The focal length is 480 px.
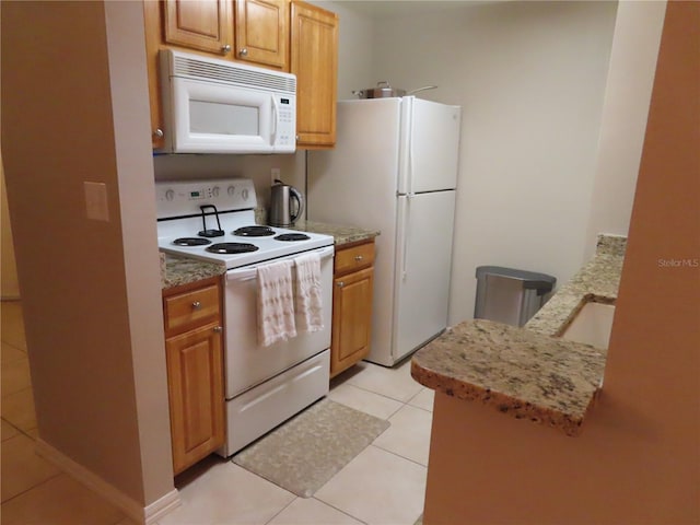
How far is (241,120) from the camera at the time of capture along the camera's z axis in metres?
2.25

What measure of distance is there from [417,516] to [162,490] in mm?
972

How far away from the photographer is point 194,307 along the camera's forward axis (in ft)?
6.04

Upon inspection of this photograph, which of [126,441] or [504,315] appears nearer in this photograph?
[126,441]

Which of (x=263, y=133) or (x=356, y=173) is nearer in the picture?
(x=263, y=133)

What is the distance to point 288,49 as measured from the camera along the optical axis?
2453mm

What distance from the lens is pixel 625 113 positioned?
2.06m

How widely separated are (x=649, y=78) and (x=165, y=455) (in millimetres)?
2436

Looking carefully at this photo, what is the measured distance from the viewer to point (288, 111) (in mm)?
2453

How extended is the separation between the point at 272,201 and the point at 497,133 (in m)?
1.58

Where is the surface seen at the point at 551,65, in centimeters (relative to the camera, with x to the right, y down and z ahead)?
(125, -122, 299)

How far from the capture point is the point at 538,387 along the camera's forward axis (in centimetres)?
65

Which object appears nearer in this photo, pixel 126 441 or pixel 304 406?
pixel 126 441

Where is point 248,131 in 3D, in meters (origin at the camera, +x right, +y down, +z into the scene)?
(-0.48, -0.62, 2.30)

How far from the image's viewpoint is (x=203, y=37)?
2.02 meters

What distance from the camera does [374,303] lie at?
3082 mm

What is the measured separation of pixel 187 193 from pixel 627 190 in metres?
2.06

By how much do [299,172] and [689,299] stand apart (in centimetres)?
279

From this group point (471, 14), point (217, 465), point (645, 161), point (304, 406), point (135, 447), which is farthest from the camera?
point (471, 14)

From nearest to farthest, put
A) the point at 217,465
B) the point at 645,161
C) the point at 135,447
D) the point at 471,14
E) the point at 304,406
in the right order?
1. the point at 645,161
2. the point at 135,447
3. the point at 217,465
4. the point at 304,406
5. the point at 471,14

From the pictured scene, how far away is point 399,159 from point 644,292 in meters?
2.34

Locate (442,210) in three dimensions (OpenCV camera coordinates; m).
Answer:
(0.63, -0.35, 3.29)

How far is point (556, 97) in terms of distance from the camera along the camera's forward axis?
302 cm
